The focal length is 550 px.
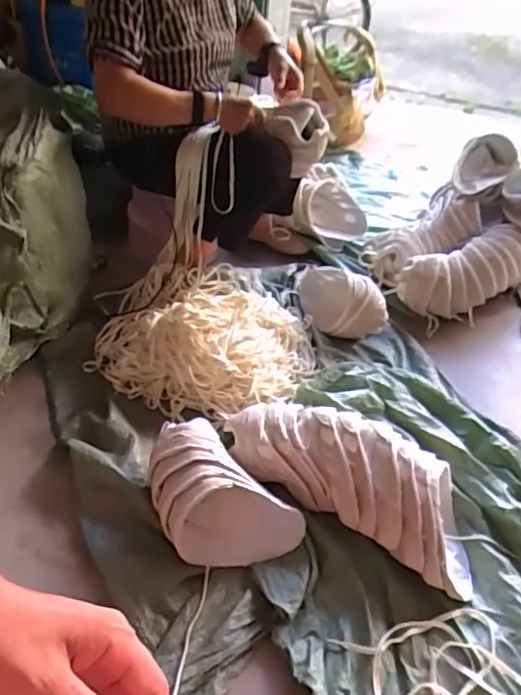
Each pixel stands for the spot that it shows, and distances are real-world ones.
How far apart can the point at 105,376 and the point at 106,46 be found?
0.62m

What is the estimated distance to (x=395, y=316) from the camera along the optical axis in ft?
4.78

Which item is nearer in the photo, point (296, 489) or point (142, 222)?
point (296, 489)

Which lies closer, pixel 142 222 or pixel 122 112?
pixel 122 112

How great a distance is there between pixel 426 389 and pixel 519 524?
316mm

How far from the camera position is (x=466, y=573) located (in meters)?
0.91

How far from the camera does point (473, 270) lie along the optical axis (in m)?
1.32

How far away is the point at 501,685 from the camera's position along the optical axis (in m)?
0.78

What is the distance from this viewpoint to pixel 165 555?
2.922ft

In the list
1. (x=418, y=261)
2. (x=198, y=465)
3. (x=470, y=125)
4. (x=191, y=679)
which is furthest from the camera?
(x=470, y=125)

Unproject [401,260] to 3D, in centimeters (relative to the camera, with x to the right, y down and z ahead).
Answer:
(36.4, -22.7, 141.8)

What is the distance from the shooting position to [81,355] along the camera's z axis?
1.18 meters

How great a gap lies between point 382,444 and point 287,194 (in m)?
0.67

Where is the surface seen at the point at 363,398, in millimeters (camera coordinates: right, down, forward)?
(203, 100, 1076)

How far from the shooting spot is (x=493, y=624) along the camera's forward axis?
843 mm

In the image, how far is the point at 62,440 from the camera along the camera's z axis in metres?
1.03

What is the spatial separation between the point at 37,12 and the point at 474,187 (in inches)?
53.02

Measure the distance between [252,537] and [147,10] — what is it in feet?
3.12

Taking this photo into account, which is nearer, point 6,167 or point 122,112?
point 6,167

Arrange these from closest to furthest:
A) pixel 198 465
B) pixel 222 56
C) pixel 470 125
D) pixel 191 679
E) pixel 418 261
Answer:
pixel 191 679 → pixel 198 465 → pixel 222 56 → pixel 418 261 → pixel 470 125

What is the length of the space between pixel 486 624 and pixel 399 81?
2423 millimetres

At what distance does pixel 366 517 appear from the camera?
898 mm

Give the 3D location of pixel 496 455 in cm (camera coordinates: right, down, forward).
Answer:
(45.3, 20.8, 105.2)
